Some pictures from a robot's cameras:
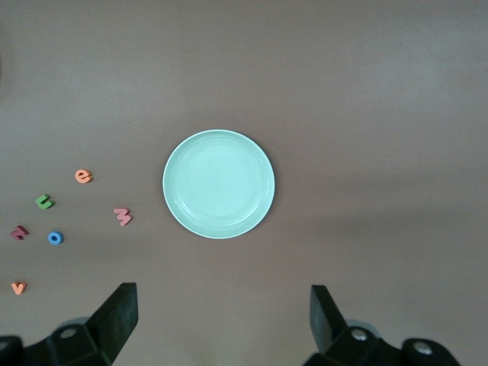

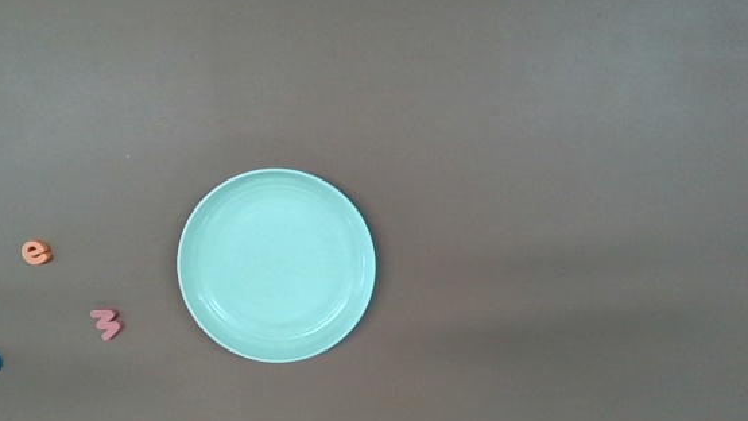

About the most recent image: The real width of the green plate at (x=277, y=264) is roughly twenty centimetres.
